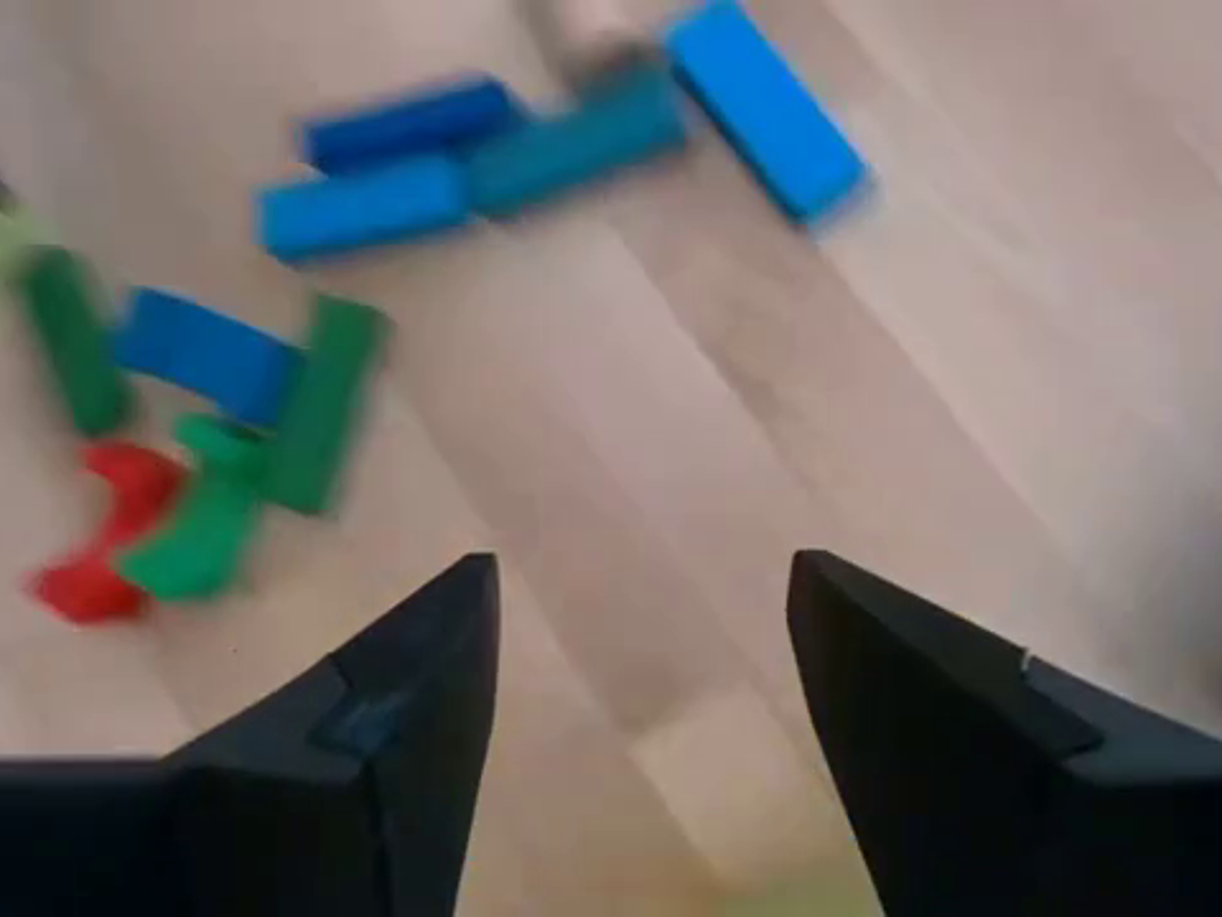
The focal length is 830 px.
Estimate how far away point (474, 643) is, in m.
0.086
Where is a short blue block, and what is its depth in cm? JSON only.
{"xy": [785, 138], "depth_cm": 24.7}
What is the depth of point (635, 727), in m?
0.267
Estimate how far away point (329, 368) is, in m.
0.286
